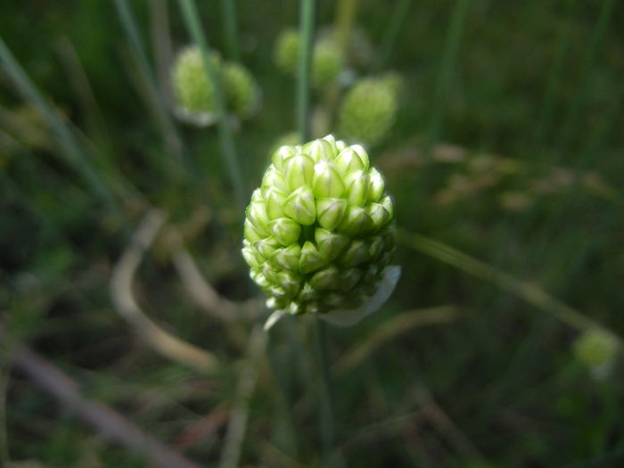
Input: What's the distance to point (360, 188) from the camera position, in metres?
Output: 0.084 meters
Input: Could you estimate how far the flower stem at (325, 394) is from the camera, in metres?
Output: 0.107 meters
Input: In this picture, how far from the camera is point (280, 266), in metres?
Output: 0.086 meters
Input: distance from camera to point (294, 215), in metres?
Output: 0.084 meters
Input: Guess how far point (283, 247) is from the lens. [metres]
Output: 0.087 meters
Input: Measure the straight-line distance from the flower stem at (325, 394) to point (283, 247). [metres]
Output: 0.031 meters
